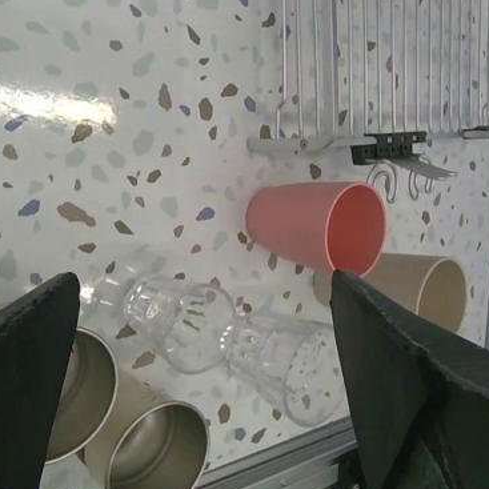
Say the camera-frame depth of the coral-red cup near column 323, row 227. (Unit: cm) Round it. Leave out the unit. 39
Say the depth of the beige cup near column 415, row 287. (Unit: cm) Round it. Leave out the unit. 44
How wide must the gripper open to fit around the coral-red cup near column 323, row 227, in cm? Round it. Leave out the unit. 7
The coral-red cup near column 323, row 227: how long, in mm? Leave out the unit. 119
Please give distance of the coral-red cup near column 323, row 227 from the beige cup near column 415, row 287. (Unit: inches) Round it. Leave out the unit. 5
